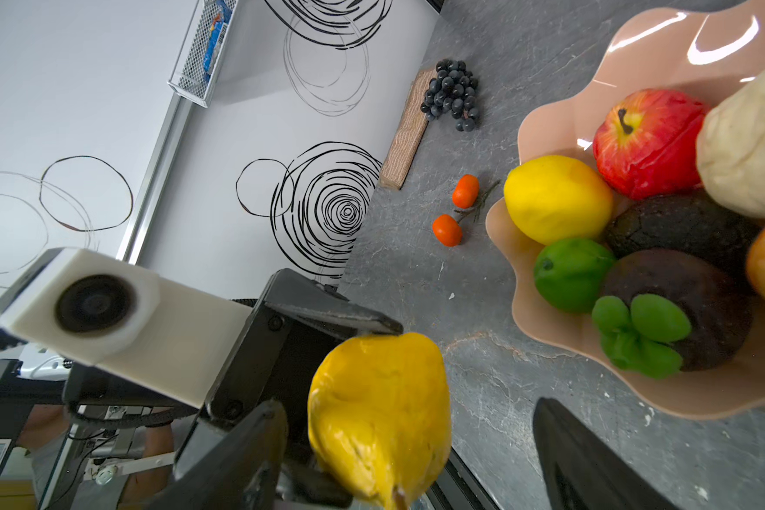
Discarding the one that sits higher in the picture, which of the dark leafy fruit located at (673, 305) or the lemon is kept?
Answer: The lemon.
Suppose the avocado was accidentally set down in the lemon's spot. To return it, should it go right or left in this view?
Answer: Right.
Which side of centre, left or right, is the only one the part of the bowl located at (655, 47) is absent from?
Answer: Left.
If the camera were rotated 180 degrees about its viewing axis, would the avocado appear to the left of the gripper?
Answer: Yes.
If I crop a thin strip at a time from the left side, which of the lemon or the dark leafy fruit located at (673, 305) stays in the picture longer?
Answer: The dark leafy fruit.
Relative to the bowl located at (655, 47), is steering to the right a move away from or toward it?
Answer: Toward.
